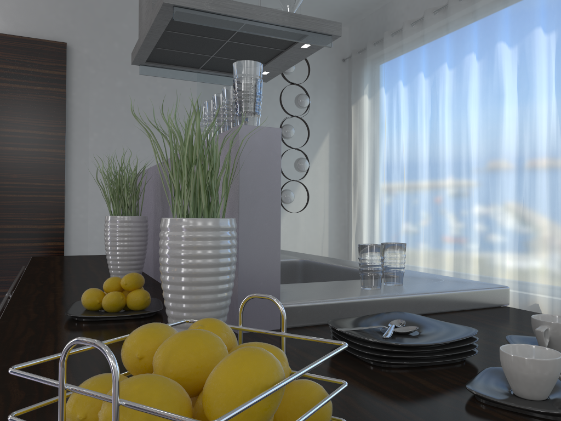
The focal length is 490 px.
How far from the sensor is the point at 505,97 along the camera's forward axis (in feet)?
13.1

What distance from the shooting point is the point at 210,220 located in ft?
2.89

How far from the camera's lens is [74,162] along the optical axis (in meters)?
4.04

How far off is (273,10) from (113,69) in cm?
232

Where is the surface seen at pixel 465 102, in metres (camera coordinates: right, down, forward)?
(1.66, -0.97, 4.36)

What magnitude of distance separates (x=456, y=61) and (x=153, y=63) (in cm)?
279

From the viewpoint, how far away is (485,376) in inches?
28.5

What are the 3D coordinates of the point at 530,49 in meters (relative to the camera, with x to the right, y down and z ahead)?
(1.93, -1.25, 3.76)

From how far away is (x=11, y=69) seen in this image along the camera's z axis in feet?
12.4

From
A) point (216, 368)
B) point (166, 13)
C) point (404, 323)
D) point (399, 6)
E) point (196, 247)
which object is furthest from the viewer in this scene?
point (399, 6)

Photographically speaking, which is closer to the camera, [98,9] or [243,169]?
[243,169]

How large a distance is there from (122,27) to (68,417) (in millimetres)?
4400

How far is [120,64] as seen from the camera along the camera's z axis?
13.8 ft

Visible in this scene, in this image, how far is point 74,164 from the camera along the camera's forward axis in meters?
4.03

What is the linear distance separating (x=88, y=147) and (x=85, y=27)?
1006mm

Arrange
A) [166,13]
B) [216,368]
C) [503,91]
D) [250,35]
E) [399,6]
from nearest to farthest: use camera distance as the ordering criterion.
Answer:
[216,368] < [166,13] < [250,35] < [503,91] < [399,6]

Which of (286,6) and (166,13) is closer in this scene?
(166,13)

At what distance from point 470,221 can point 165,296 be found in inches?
153

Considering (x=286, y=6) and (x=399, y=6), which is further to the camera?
(x=399, y=6)

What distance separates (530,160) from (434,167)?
3.36 ft

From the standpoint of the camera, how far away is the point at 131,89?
4.23 meters

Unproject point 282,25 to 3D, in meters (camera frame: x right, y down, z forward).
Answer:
(0.01, -0.90, 2.37)

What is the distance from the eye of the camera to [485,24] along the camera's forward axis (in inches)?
162
